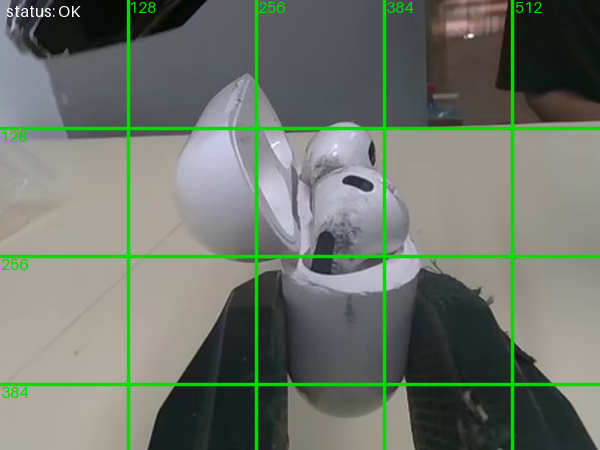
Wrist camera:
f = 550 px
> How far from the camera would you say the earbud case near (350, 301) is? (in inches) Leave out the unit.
2.9
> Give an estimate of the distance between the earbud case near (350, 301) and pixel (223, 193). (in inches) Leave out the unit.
0.9
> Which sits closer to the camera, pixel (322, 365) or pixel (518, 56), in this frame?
pixel (322, 365)
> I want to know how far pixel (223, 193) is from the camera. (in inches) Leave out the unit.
2.9
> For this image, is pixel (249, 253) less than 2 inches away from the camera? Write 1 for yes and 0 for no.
0
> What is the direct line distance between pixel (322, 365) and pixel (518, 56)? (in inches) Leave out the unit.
36.8
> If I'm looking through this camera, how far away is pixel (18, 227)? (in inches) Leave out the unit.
19.4
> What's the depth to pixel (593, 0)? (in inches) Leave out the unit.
33.2
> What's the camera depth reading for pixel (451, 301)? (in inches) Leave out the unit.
3.0
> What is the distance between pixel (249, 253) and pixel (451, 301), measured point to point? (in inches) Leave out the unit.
1.2
